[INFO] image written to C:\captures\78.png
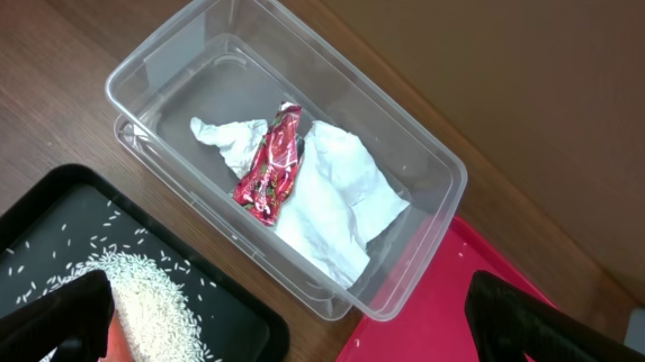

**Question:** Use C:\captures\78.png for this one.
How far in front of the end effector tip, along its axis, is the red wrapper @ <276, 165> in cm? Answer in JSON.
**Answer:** {"estimate_cm": 26.9}

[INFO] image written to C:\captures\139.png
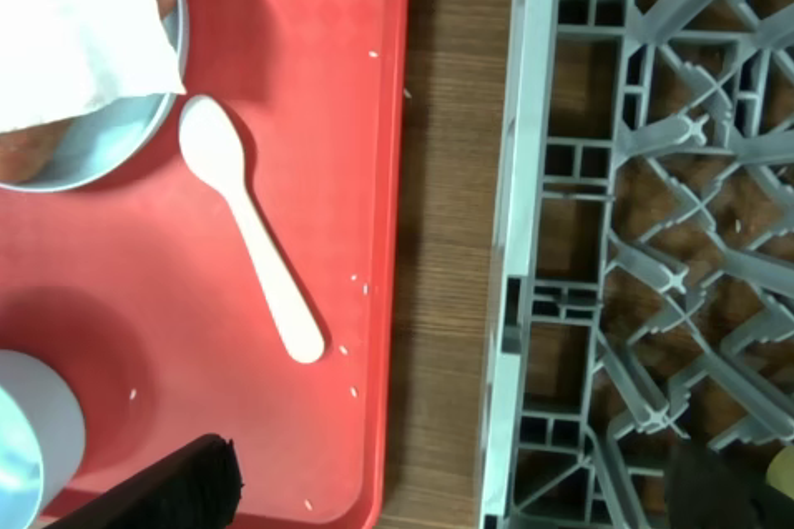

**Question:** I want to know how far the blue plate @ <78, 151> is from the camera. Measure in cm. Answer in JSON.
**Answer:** {"estimate_cm": 29.9}

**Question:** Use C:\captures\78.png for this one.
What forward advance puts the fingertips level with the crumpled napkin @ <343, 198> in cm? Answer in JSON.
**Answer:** {"estimate_cm": 28.0}

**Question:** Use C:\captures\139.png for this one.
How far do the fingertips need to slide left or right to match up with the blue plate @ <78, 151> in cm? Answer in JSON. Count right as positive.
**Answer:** {"right_cm": -20.7}

